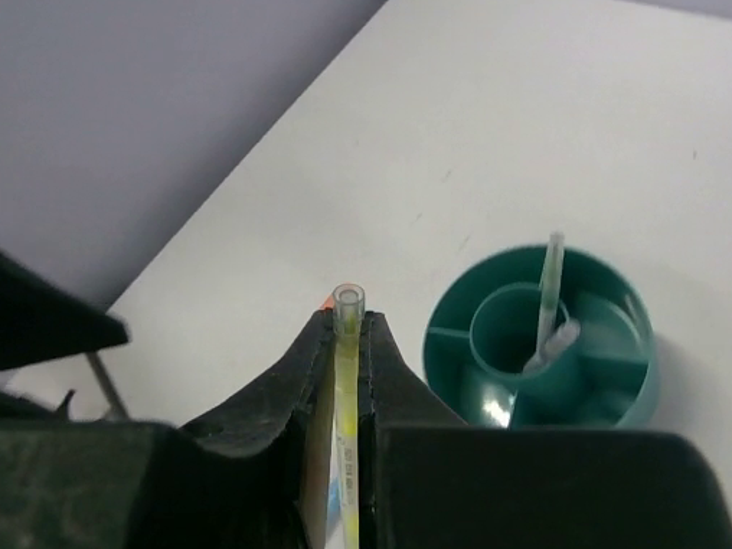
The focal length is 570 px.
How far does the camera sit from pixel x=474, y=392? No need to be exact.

That's 44 centimeters.

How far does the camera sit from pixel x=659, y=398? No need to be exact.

That's 40 centimeters.

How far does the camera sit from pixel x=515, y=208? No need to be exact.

That's 53 centimeters.

